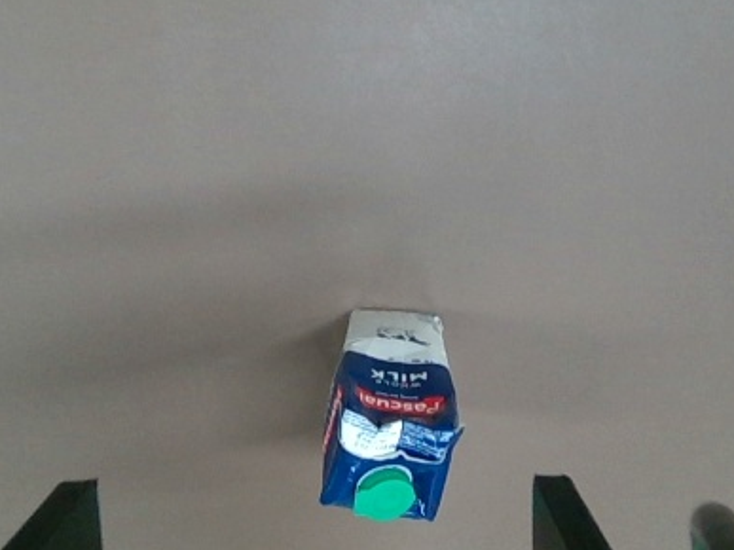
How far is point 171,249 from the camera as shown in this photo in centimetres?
58.0

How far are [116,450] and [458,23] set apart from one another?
17.40 inches

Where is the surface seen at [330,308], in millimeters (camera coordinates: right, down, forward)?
(-29, 26, 594)

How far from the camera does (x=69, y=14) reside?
53.4cm

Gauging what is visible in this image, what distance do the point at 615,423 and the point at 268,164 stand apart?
35.8cm

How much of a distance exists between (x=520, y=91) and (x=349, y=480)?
0.32 m

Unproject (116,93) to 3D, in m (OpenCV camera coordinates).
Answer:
(-0.191, -0.138, 0.549)

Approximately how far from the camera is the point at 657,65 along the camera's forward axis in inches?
21.73

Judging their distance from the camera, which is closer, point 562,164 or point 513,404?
point 562,164

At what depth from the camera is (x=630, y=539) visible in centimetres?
65.0

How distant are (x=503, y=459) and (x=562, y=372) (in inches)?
3.54

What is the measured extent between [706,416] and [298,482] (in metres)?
0.35

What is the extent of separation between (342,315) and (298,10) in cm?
24.0

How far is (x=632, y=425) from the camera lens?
624mm

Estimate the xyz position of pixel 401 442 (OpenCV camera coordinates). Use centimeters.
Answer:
(1.9, 9.0, 40.6)

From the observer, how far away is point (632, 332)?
60.4 centimetres

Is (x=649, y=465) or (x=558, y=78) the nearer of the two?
(x=558, y=78)

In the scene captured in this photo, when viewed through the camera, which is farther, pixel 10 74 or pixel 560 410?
pixel 560 410

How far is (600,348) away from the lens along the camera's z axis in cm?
60.7

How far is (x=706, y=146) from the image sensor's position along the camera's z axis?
1.863 ft

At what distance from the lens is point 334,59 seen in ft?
1.79
